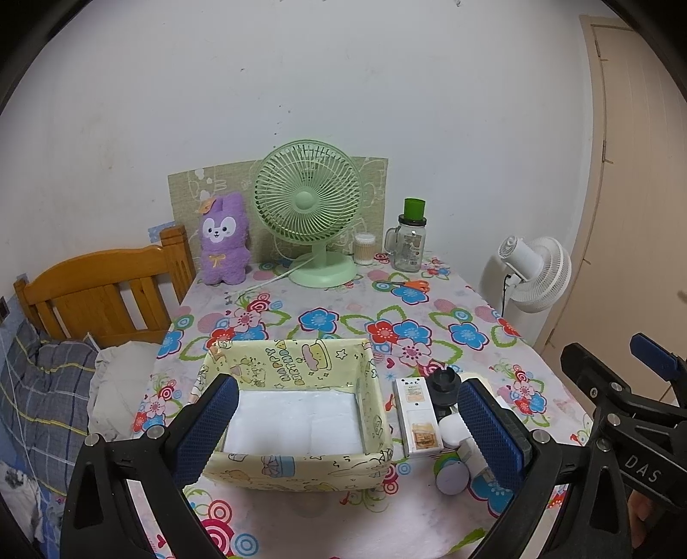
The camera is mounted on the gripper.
- Report the point-to-point distance between the green desk fan near 311,215 and the white floor fan near 537,275.
- 75.9 centimetres.
- Report the point-to-point distance between the flowered table near 335,310 and pixel 262,272.
- 25.6 centimetres.
- Report the point-to-point distance between the yellow cartoon-print box near 296,465 and the purple plush rabbit near 226,239.
- 53.3 centimetres.
- Report the point-to-point distance between pixel 427,339 and pixel 556,418.
- 27.9 centimetres.
- Report the point-to-point distance between pixel 376,346 and pixel 247,514.
- 32.8 centimetres.
- Report the point-to-point distance between pixel 320,174 and pixel 484,98.
- 64.3 centimetres.
- What's the distance from my viewpoint to the purple plush rabbit near 226,239?
- 56.6 centimetres.
- I want to know how far the green desk fan near 311,215 is from the camera.
- 47.4 centimetres.
